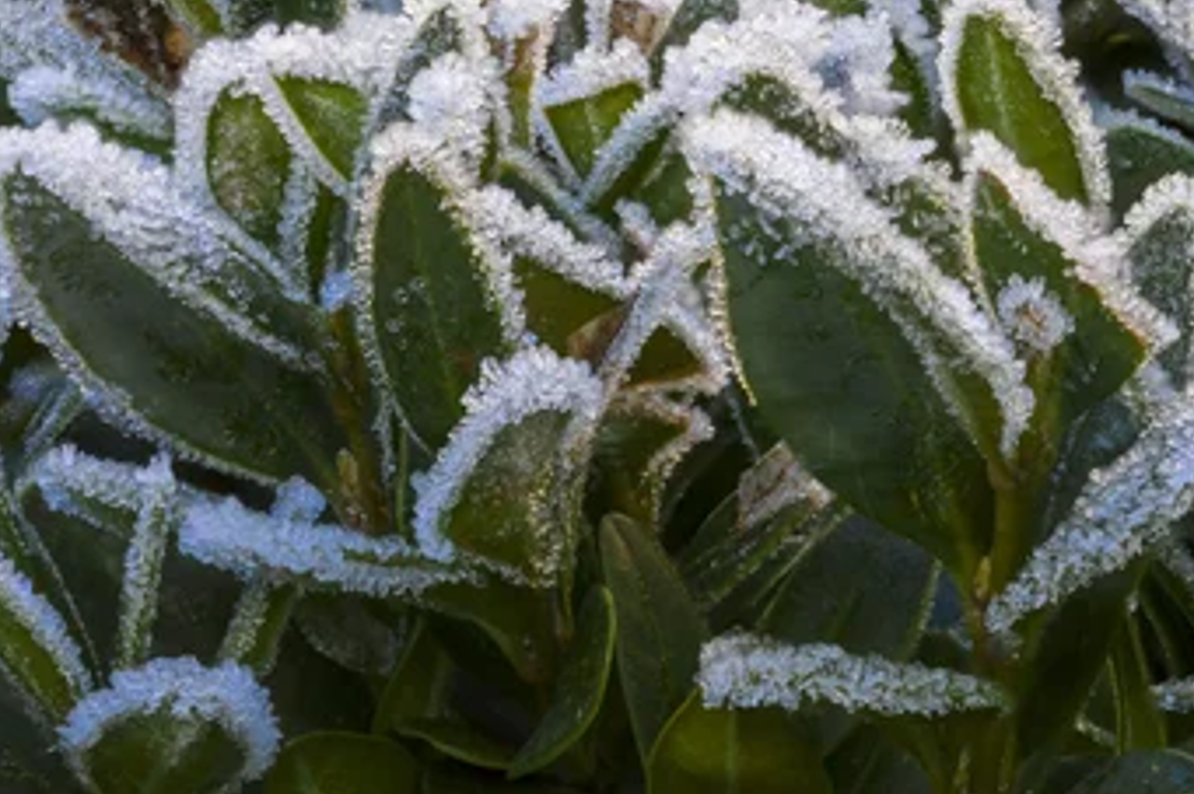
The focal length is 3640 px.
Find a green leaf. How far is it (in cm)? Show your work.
Position in the image: (856, 344)
Edge pixels: (719, 120), (982, 550)
Size in the image = √((982 - 719)² + (550 - 120)²) = 504 px
Physical size ≈ 2.2 cm
Distance = focal length × physical size / size in the image = 3640 × 2.2 / 504 = 15.9 cm
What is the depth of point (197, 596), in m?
0.186
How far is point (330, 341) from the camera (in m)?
0.178
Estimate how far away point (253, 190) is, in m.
0.179
